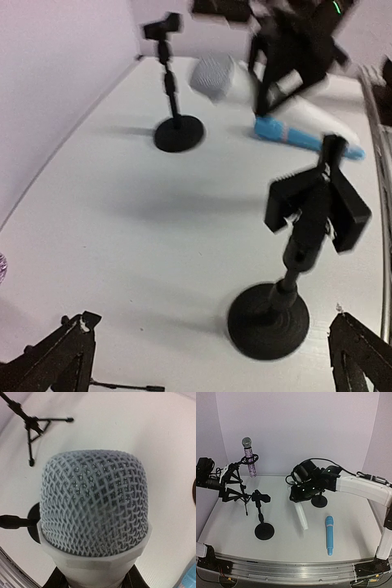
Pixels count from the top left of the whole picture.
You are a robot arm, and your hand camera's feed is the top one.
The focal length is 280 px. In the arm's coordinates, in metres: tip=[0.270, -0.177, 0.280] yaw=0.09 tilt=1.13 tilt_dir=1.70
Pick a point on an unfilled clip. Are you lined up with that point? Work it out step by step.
Unfilled clip: pixel (316, 203)
Spot straight below the gripper: (232, 368)
Offset right in the picture ≈ 0.049 m
Offset up in the picture ≈ 0.057 m
Picture right, in the arm's axes = (cos(yaw), sin(yaw)) = (cos(0.09), sin(0.09)) = (0.996, 0.090)
Picture up, in the arm's axes = (-sin(yaw), cos(yaw)) = (-0.090, 0.996)
Move = offset right × picture right + offset up × picture up = 0.049 × (0.996, 0.090) + 0.057 × (-0.090, 0.996) = (0.044, 0.061) m
Target = tip + move = (0.270, -0.177) + (0.044, 0.061) = (0.314, -0.116) m
Length of the move = √(0.044² + 0.061²) = 0.075 m
Lined up (within 0.02 m)? 0.075 ≥ 0.02, so no
